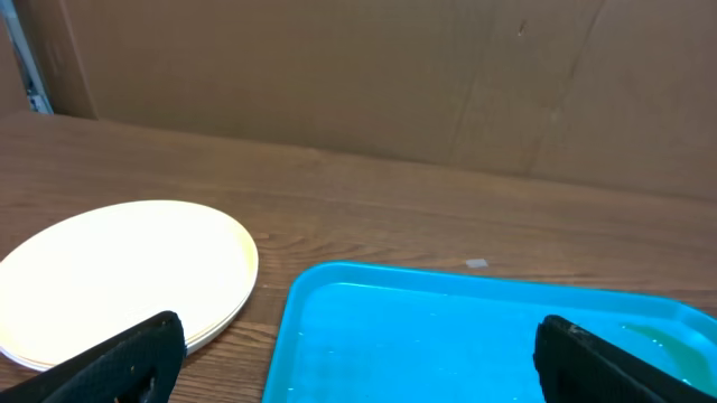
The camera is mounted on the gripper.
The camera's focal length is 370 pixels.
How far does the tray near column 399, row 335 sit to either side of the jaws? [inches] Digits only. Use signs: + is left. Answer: -1.3
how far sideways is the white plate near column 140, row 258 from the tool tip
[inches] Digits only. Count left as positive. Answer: 8.1
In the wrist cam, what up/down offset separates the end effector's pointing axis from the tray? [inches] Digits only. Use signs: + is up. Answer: -6.3
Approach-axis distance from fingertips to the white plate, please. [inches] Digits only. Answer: 8.2
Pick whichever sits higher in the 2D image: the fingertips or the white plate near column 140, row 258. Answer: the white plate near column 140, row 258
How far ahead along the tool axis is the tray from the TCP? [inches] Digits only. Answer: 6.0
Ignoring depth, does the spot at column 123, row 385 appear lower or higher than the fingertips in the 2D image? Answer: lower
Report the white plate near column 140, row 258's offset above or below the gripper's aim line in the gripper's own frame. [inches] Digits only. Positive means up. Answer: -4.8
